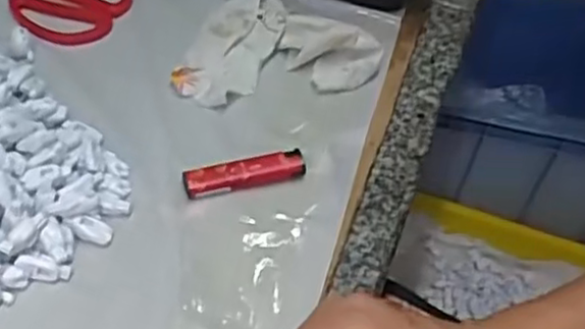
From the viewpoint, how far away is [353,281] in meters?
0.412

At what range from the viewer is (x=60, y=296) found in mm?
377

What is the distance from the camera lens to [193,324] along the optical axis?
1.213ft

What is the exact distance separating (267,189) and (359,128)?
0.089m

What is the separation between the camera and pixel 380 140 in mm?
491

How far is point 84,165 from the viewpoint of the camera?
1.385 feet

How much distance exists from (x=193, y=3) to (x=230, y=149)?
0.165 meters

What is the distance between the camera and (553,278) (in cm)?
136.4

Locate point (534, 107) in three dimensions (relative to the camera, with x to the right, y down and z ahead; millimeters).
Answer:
(562, -133, 1698)

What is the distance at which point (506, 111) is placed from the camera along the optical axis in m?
1.699

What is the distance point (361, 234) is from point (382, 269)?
0.085 feet

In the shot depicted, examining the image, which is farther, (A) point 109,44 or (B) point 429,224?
(B) point 429,224

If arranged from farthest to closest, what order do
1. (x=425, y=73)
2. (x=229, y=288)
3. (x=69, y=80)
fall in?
1. (x=425, y=73)
2. (x=69, y=80)
3. (x=229, y=288)

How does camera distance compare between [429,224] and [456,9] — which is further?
[429,224]

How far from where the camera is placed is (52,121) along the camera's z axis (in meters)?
0.455

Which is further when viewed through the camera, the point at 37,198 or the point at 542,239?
the point at 542,239

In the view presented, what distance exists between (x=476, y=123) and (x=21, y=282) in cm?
98.0

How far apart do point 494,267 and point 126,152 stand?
1.063 m

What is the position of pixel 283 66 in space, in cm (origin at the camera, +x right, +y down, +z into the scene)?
(-0.7, -7.2, 52.3)

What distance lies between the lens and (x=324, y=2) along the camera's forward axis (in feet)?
1.949

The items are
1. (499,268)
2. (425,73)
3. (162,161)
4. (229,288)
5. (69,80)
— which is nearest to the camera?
(229,288)

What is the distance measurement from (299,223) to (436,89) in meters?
0.180

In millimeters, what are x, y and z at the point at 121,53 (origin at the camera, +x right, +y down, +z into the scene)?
(-126, -82, 516)
